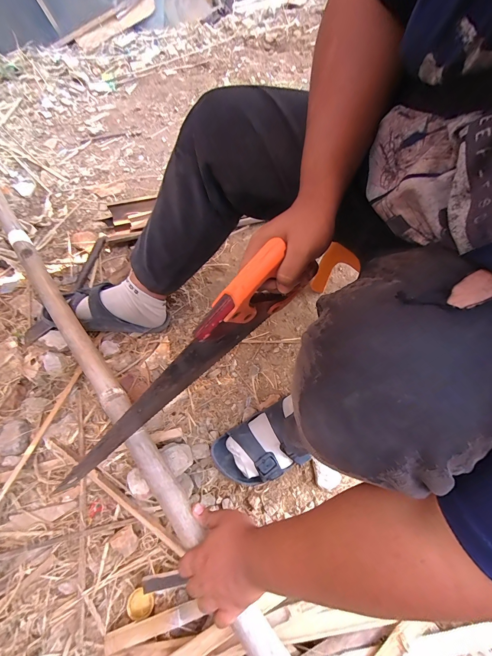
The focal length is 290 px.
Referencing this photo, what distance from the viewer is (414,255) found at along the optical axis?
256mm

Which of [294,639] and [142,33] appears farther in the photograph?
[142,33]

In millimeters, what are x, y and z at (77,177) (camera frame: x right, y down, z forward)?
(-633, -565, 1077)

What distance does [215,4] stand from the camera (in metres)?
1.985

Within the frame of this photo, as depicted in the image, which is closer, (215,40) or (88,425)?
(88,425)

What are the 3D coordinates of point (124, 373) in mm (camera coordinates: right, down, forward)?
(-264, 99, 623)

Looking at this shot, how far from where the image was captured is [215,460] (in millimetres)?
526

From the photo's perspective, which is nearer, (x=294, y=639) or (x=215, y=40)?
(x=294, y=639)

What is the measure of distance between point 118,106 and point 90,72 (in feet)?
1.254

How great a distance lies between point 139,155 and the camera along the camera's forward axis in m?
1.133

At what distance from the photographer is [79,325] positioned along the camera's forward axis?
1.922 ft

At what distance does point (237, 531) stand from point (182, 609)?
19.5 cm

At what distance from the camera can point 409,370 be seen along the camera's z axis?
0.163 metres

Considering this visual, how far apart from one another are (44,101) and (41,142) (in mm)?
358

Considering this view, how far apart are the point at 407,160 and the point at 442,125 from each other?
1.42 inches

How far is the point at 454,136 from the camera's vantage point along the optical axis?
0.225 meters

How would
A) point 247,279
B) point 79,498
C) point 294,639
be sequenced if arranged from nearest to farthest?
point 247,279 < point 294,639 < point 79,498

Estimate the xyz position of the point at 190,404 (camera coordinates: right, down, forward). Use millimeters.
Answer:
(-115, 158, 593)

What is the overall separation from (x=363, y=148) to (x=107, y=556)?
0.709m

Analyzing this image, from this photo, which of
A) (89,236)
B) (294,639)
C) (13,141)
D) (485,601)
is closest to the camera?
(485,601)

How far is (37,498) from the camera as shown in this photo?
0.523 m

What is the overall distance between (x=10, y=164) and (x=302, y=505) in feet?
5.028

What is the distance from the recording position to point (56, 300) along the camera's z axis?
61.4 centimetres
